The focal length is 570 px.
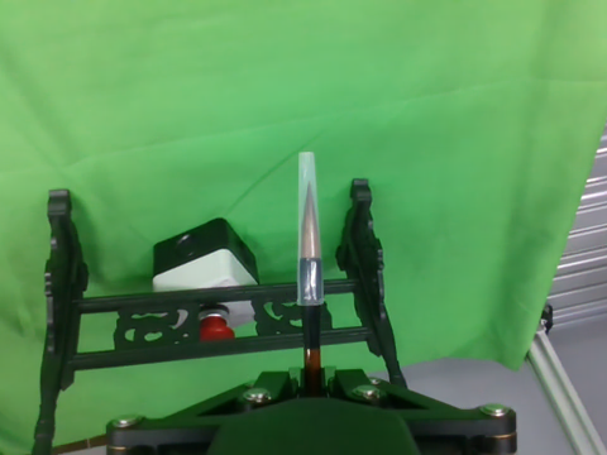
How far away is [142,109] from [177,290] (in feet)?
0.497

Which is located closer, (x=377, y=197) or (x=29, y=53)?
(x=29, y=53)

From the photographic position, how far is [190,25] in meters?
0.370

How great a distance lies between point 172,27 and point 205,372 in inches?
17.45

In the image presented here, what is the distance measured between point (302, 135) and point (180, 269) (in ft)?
0.502

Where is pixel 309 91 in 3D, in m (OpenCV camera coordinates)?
(0.004, -0.101, 0.423)

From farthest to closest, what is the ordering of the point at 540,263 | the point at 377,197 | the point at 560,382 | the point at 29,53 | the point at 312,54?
the point at 560,382
the point at 540,263
the point at 377,197
the point at 312,54
the point at 29,53

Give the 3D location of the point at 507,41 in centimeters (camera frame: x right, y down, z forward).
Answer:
(15.2, -13.8, 42.0)

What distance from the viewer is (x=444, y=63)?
0.426 metres

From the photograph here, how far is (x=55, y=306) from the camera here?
16.22 inches

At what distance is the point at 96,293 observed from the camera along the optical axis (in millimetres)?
551

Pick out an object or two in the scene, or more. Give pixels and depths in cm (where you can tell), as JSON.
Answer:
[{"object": "brush", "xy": [309, 273]}, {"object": "pen rack", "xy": [211, 315], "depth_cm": 47.0}]

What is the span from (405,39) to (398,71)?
0.026 metres

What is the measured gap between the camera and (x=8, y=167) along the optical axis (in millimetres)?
426

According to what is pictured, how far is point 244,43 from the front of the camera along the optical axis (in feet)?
1.265

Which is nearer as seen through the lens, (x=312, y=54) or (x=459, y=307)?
(x=312, y=54)

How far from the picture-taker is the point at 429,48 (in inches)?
16.28

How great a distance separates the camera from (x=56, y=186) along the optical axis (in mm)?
447
